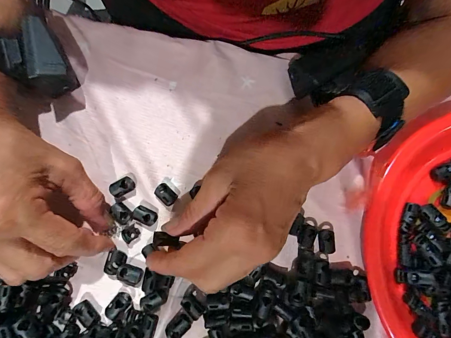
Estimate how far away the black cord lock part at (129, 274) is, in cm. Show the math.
Edges: (117, 270), (141, 279)
Actual span: about 2.2 cm
Span in pixels = sqrt((141 - 117)^2 + (279 - 270)^2) = 26 px
Focal length: about 270 px
Depth = focal length * actual span / span in pixels = 270 * 2.2 / 26 = 22.8 cm
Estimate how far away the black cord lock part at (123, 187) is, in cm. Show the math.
Edges: (110, 193), (133, 180)
Actual span: about 2.4 cm
Span in pixels = sqrt((133 - 110)^2 + (193 - 180)^2) = 26 px
Depth = focal length * actual span / span in pixels = 270 * 2.4 / 26 = 24.9 cm
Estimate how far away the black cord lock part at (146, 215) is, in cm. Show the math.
Edges: (133, 210), (156, 221)
Actual span: about 2.3 cm
Span in pixels = sqrt((156 - 133)^2 + (221 - 210)^2) = 25 px
Depth = focal length * actual span / span in pixels = 270 * 2.3 / 25 = 24.8 cm
